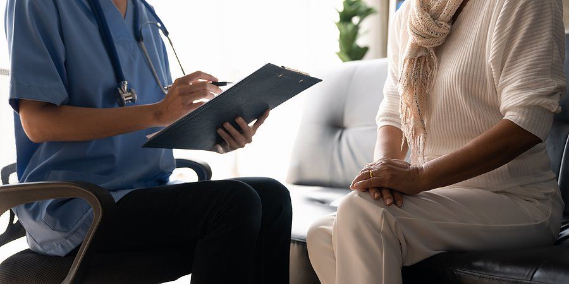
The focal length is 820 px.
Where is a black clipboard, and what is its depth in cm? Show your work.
Location: (233, 106)
Opposite edges: (146, 147), (303, 72)
Span in pixels = √((303 - 146)² + (147 - 72)²) = 174 px
True span ≈ 30.2 cm
Depth = focal length · true span / span in pixels = 820 · 30.2 / 174 = 142.3 cm
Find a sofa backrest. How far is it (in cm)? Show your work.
Location: (339, 125)
Opposite edges: (312, 185), (367, 61)
Span in pixels = √((367 - 312)² + (185 - 61)²) = 136 px
True span ≈ 36.8 cm
Depth = focal length · true span / span in pixels = 820 · 36.8 / 136 = 221.9 cm
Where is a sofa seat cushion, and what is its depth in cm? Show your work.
Location: (312, 206)
Opposite edges: (291, 235), (334, 187)
Span in pixels = √((334 - 291)² + (235 - 187)²) = 64 px
True span ≈ 15.3 cm
Depth = focal length · true span / span in pixels = 820 · 15.3 / 64 = 196.0 cm
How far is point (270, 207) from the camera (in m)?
1.554
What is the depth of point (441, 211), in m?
1.413
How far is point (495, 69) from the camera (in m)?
1.462
